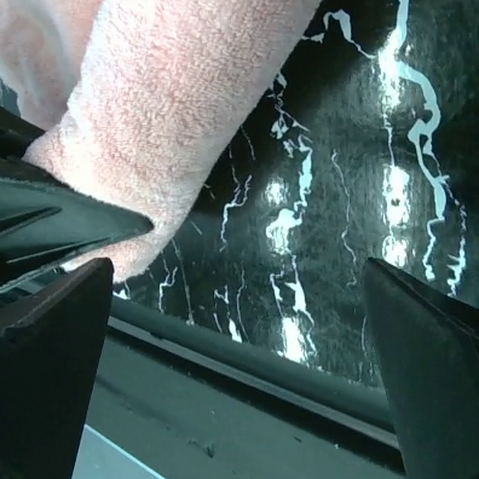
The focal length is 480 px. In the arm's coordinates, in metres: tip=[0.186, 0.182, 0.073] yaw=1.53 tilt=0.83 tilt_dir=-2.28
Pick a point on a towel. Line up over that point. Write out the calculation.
Towel: pixel (138, 29)
Going straight down, the gripper lands at: (338, 208)
Error right in the image ≈ -0.039 m
Error up in the image ≈ 0.070 m
Image right, in the arm's axes = (cos(yaw), sin(yaw)) = (cos(1.53), sin(1.53)) = (0.041, 0.999)
Image up, in the arm's axes = (-sin(yaw), cos(yaw)) = (-0.999, 0.041)
Move = error right × image right + error up × image up = -0.039 × (0.041, 0.999) + 0.070 × (-0.999, 0.041) = (-0.072, -0.036) m
New position = tip + move = (0.186, 0.182) + (-0.072, -0.036) = (0.114, 0.146) m
Length of the move = √((-0.072)² + (-0.036)²) = 0.080 m
Lined up before moving (within 0.02 m)? 0.080 ≥ 0.02, so no
